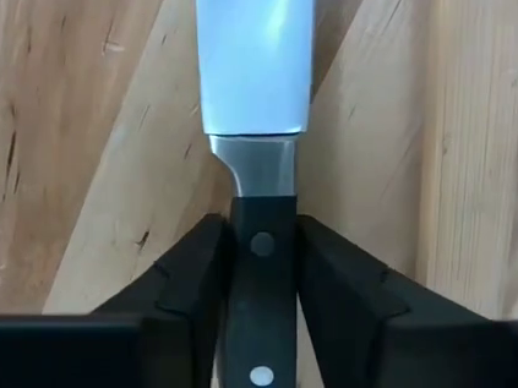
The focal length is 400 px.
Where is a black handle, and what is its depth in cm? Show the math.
Position in the image: (260, 334)
Edges: (230, 292), (295, 292)
Apparent span = 295 - 230 = 65 px
Physical span ≈ 1.5 cm
Distance from the camera = focal length * physical span / apparent span = 400 * 1.5 / 65 = 9.2 cm
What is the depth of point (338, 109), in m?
0.09
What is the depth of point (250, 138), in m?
0.09
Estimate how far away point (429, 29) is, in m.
0.08
